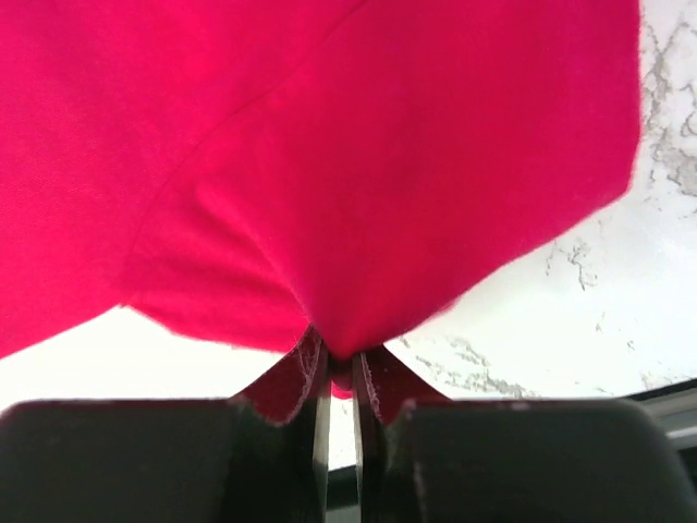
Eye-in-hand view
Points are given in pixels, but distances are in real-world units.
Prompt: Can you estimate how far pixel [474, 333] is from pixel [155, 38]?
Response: 0.151 m

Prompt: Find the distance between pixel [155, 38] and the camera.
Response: 0.129 m

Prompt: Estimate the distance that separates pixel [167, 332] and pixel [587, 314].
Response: 0.169 m

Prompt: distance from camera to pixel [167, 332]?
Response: 0.182 m

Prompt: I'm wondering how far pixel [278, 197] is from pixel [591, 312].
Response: 0.123 m

